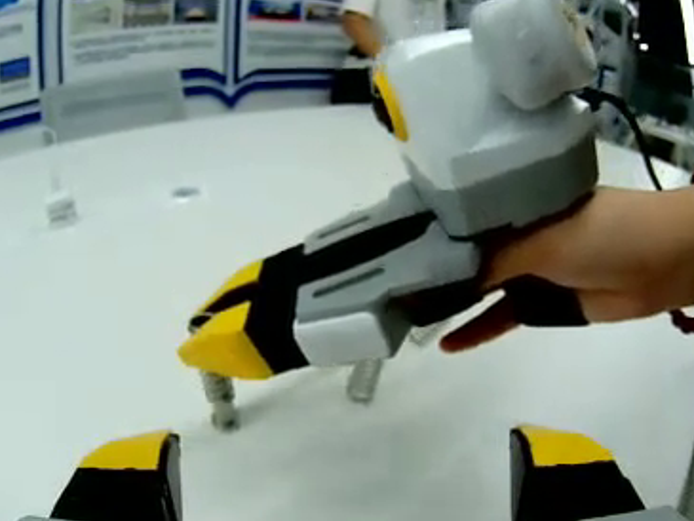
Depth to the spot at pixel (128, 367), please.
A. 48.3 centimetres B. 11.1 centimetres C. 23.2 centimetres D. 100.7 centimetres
C

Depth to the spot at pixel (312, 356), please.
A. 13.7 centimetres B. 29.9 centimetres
A

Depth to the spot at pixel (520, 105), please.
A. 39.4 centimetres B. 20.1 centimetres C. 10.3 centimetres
C

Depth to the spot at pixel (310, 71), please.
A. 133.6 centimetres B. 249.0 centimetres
B

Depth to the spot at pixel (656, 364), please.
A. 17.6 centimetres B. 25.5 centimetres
B

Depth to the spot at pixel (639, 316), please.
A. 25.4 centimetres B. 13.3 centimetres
B

